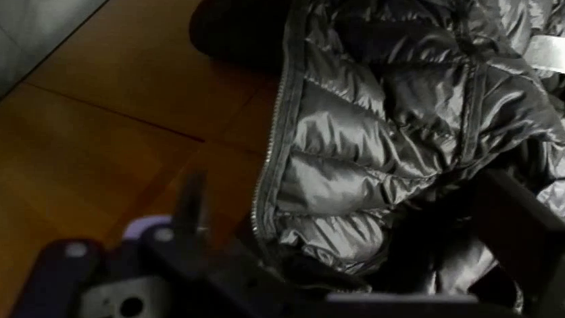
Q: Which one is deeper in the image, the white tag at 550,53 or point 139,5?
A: point 139,5
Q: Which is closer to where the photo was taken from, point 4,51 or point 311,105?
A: point 311,105
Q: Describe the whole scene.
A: A shiny, dark quilted jacket with a zip along its edge lies crumpled on the right, over a brown surface with dark seams. Blurry dark gripper parts fill the bottom left, and a dark rounded object sits at the top. A pale grey area shows in the top left corner.
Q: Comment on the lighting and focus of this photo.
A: The photo is dim, with bright highlights on the shiny fabric and the gripper parts close to the camera out of focus.
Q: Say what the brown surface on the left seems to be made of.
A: Wood, or something wood-look
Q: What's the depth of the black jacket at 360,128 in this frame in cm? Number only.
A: 33.8
